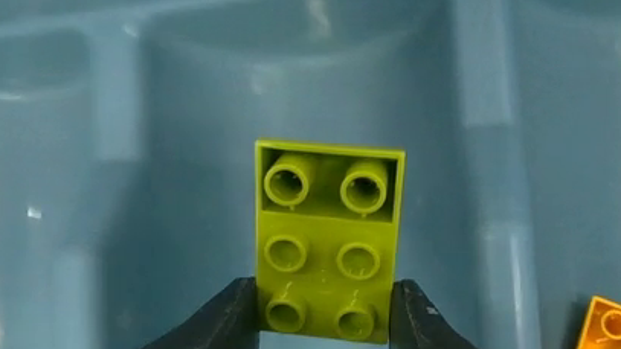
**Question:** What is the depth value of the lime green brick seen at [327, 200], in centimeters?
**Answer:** 13.2 cm

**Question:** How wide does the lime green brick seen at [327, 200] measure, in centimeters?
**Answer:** 3.1 cm

